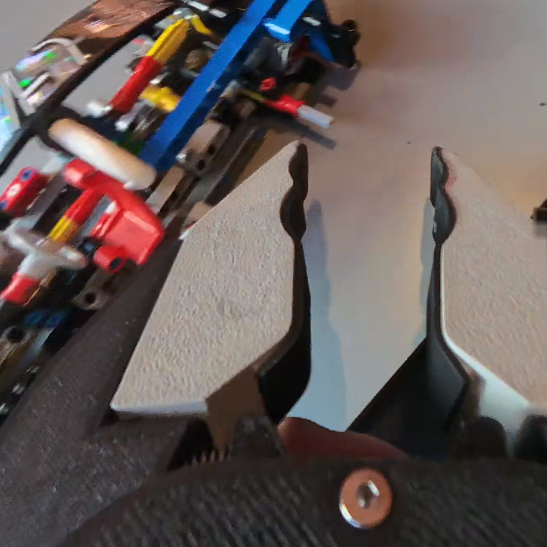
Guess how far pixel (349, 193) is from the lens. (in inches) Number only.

7.2

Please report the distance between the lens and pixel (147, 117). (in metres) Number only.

0.190

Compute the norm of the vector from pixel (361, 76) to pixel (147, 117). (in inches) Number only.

3.7

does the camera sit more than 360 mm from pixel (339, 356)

nope

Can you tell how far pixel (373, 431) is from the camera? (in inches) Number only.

6.6

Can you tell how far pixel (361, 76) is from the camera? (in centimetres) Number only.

18.8

